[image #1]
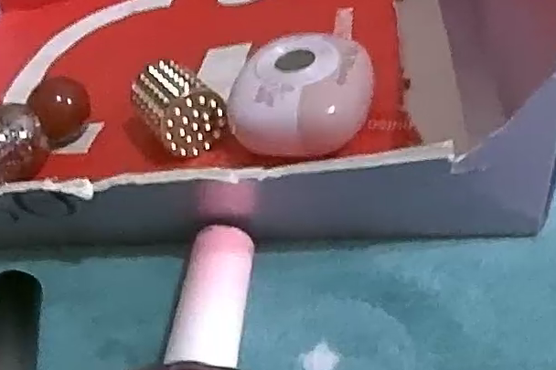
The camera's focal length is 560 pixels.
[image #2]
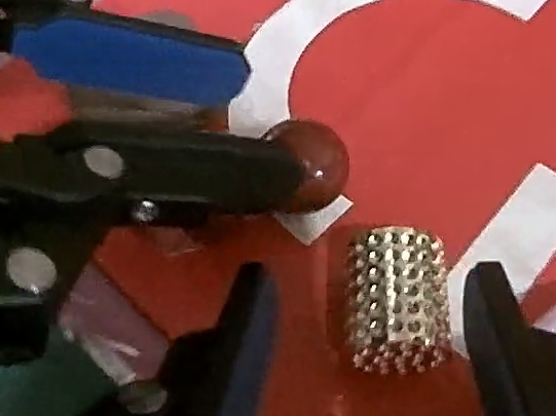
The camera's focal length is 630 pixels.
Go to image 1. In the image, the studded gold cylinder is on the left.
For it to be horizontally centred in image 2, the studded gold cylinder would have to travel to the left.
